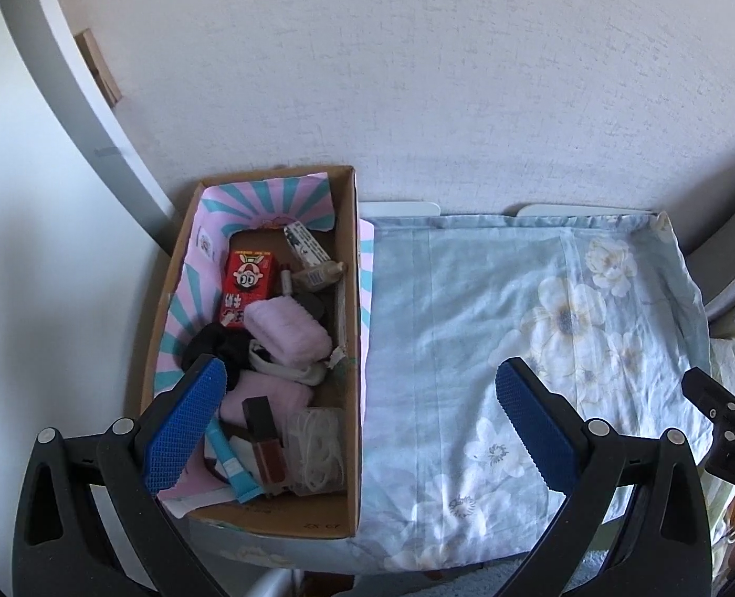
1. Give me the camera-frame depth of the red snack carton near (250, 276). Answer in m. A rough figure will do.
Approximately 0.32 metres
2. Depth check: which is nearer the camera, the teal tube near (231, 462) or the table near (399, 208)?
The teal tube
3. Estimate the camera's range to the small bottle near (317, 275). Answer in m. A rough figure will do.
Approximately 0.28 metres
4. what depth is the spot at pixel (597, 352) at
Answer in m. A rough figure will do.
Approximately 0.32 metres
